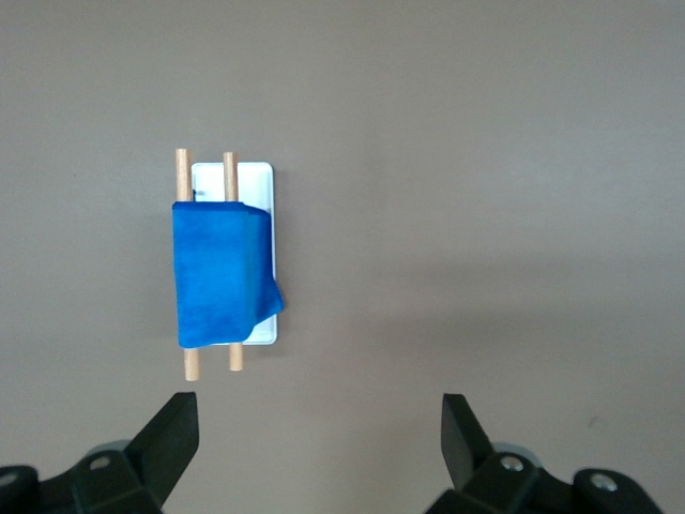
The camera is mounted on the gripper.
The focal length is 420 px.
<question>pointing line of jaws within 0.05 meters of the blue towel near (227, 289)
Return a boolean.</question>
<answer>False</answer>
<question>I need the approach-axis distance from the fingertips to the blue towel.</question>
<answer>The approach depth from the fingertips to the blue towel is about 0.266 meters.</answer>
